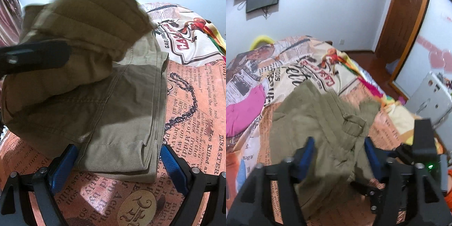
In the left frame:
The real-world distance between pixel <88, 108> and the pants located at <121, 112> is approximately 4.1 centimetres.
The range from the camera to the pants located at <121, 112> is 13.3 centimetres.
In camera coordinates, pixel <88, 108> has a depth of 14.2 centimetres.
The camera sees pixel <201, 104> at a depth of 16.3 centimetres.
